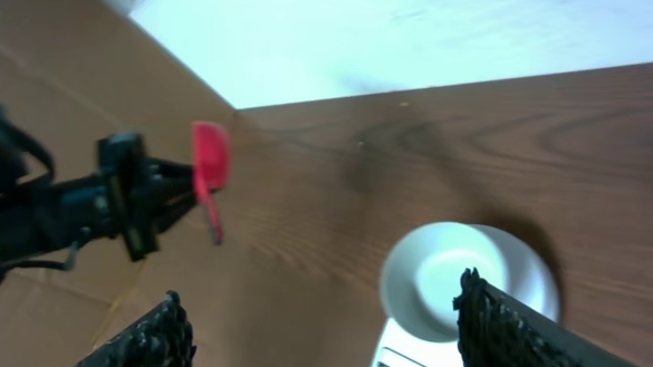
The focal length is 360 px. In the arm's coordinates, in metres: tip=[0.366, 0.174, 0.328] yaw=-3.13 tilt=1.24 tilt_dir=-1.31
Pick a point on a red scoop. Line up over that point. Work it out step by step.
Red scoop: pixel (211, 146)
Going straight down, the gripper lands: below the image
Gap right in the image ≈ -0.138 m
Gap up in the image ≈ 0.198 m
Image right, in the arm's axes = (cos(yaw), sin(yaw)) = (cos(-3.13), sin(-3.13)) = (-1.000, -0.012)
Image up, in the arm's axes = (-sin(yaw), cos(yaw)) = (0.012, -1.000)
Move = gap right · image right + gap up · image up = -0.138 · (-1.000, -0.012) + 0.198 · (0.012, -1.000) = (0.140, -0.196) m
New position = tip + move = (0.366, 0.174) + (0.140, -0.196) = (0.506, -0.022) m
Length of the move = √(0.140² + (-0.196)²) = 0.241 m
Lined up before moving (within 0.02 m)? 0.241 ≥ 0.02, so no
